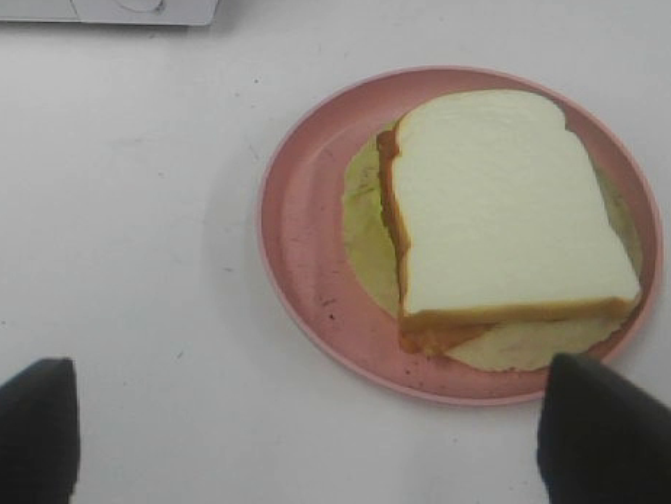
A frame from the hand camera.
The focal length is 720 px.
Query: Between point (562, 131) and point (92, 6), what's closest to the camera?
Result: Point (562, 131)
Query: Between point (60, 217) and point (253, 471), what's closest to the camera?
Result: Point (253, 471)
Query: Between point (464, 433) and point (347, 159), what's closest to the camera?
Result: Point (464, 433)
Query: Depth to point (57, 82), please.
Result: 48.0 cm
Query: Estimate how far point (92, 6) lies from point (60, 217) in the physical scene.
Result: 14.9 cm
